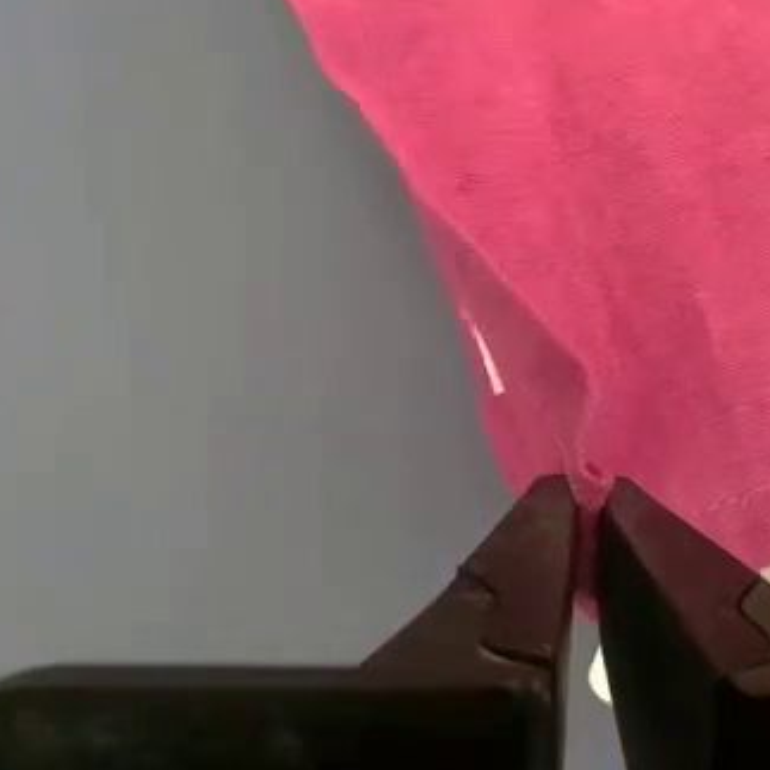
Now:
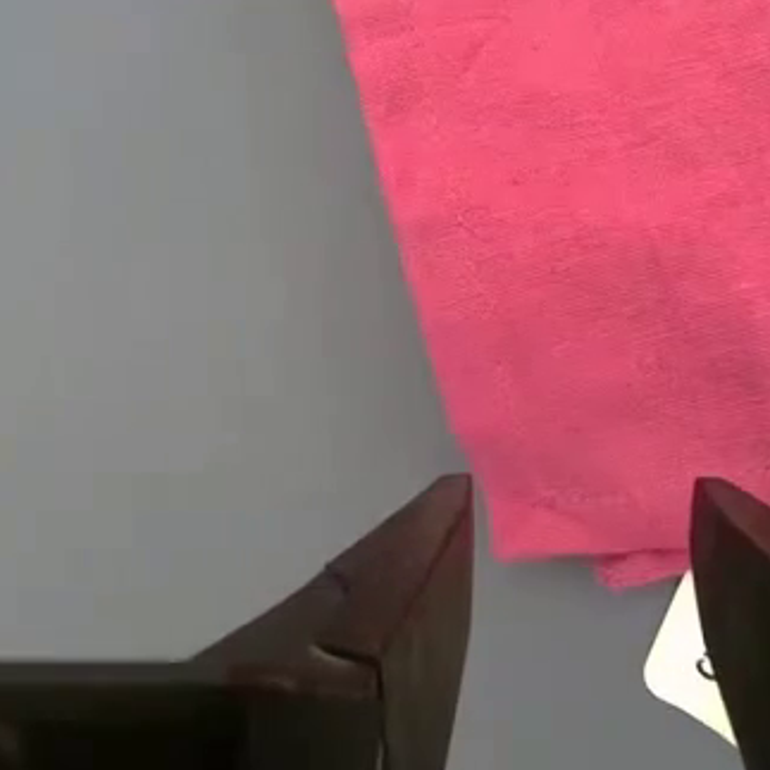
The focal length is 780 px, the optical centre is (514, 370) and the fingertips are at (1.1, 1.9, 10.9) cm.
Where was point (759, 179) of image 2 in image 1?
[711, 179]
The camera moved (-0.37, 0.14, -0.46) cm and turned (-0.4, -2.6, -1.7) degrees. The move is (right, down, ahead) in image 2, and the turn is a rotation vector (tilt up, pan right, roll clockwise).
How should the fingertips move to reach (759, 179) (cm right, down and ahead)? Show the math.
In image 1: (711, 179)
Lens distortion: small
With the camera's turn undone = (711, 179) rotated by (0.4, 2.6, 1.7) degrees = (755, 177)
Disparity in x = 755 - 759 = -4 px, too small to triangulate
Estimated depth ≈ 14.6 cm
Right of the camera = (x - centre x) · depth / focal length = (759 - 514) · 14.6 / 780 = 4.6 cm
Down from the camera = (y - centre y) · depth / focal length = (179 - 370) · 14.6 / 780 = -3.6 cm
Offset = (right, down, depth) - fingertips = (4.6, -3.6, 14.6) - (1.1, 1.9, 10.9) = (3.5, -5.5, 3.7) cm
Between the fingers? no
